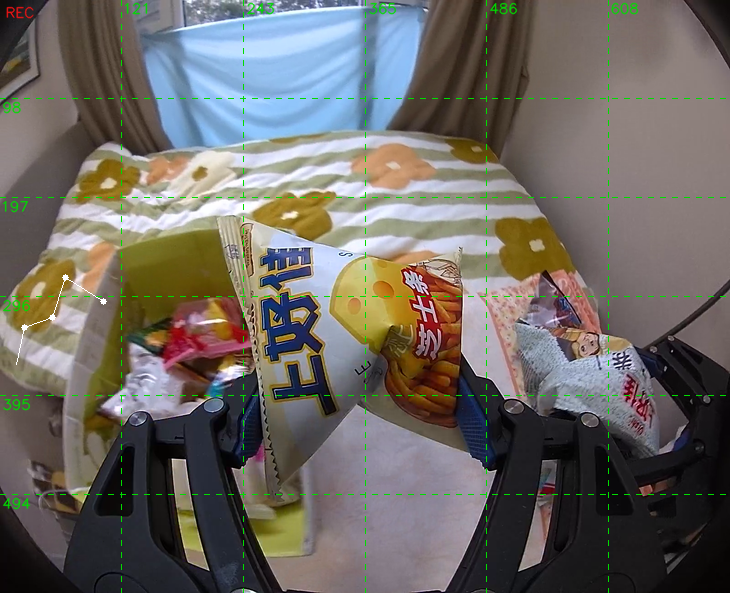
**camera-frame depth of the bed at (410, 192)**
In this image, the depth of the bed at (410, 192) is roughly 98.5 cm.

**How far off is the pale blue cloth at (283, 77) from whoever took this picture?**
The distance between the lens and the pale blue cloth at (283, 77) is 108.9 cm.

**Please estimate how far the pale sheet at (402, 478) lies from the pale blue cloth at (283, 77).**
The pale sheet at (402, 478) and the pale blue cloth at (283, 77) sit about 155.5 cm from each other.

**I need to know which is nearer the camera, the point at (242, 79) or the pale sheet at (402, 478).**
Comparing the point at (242, 79) with the pale sheet at (402, 478), the nearer to the camera is the pale sheet at (402, 478).

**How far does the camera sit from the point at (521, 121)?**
The range from the camera to the point at (521, 121) is 110.8 cm.

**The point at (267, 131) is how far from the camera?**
The point at (267, 131) has a depth from the camera of 128.3 cm.

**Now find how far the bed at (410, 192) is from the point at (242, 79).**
Between the point at (242, 79) and the bed at (410, 192), the distance is 104.4 cm.

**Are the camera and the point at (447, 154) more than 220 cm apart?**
no

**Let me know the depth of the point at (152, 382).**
In this image, the depth of the point at (152, 382) is roughly 25.1 cm.

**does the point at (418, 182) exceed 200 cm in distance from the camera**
no

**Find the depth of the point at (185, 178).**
Measured from the camera, the point at (185, 178) is 98.1 cm away.

